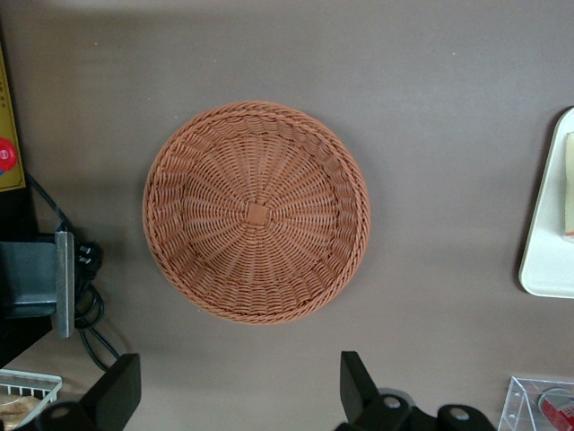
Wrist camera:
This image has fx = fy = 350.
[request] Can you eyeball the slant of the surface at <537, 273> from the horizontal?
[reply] Around 0°.
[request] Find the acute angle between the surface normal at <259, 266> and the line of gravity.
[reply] Around 5°.
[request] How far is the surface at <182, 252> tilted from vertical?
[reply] Around 37°.
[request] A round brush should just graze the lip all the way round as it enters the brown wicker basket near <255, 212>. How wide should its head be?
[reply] Around 27.3 cm.
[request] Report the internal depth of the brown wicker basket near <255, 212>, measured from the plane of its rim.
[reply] Around 4.4 cm.
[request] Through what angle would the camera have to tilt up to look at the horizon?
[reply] Around 76°.
